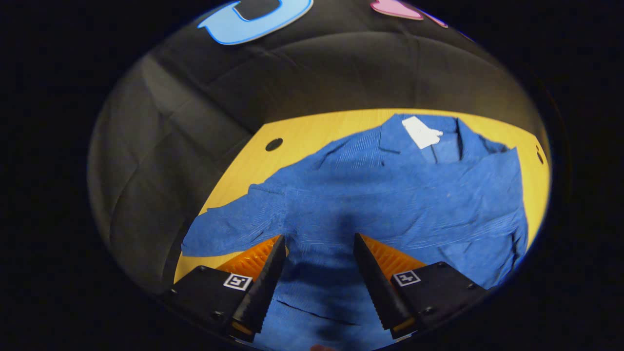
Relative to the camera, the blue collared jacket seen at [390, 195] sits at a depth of 8 inches.
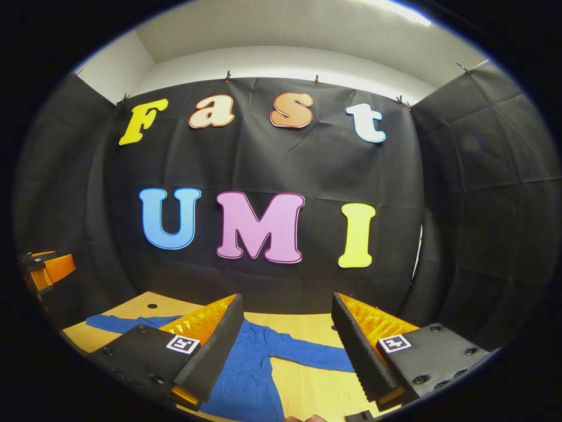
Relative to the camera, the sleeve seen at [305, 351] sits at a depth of 18 inches.
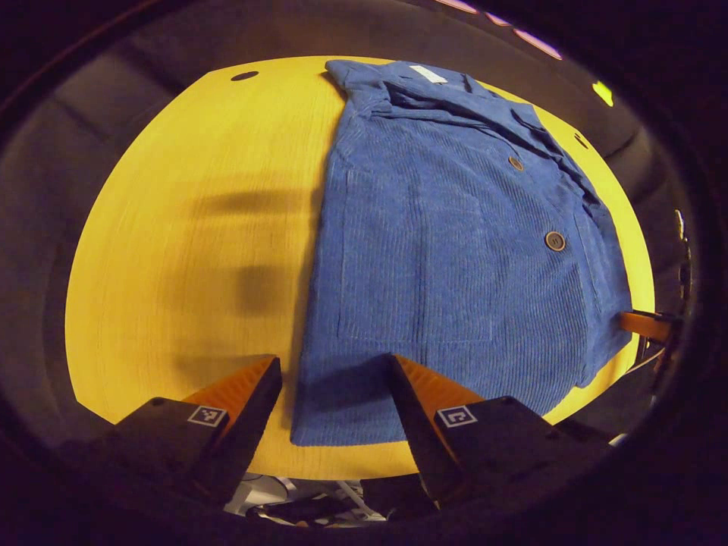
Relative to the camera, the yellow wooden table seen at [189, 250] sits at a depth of 6 inches.
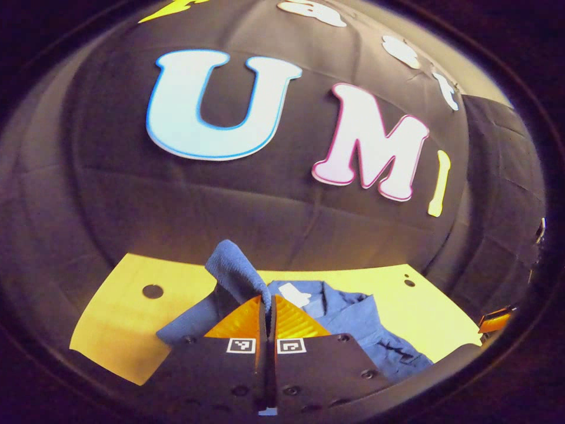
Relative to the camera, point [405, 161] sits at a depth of 18 inches.
